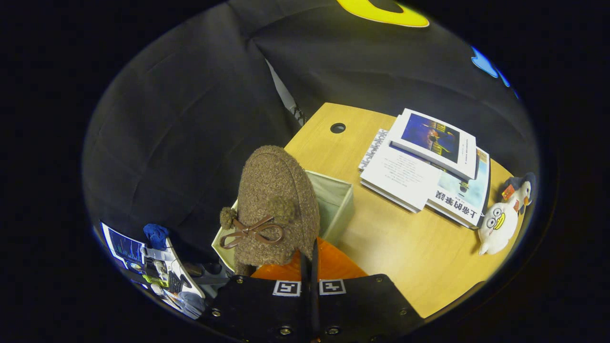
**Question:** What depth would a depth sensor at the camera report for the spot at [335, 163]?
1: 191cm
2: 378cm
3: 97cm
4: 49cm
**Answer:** 4

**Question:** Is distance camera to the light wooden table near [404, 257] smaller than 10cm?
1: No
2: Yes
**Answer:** 1

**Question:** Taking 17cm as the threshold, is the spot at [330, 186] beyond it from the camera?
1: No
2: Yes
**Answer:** 2

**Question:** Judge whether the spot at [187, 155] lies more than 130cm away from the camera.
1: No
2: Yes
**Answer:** 1

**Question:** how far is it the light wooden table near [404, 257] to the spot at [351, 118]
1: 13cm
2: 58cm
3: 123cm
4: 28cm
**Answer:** 2

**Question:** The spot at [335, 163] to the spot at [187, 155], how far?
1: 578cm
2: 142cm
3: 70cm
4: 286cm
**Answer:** 3

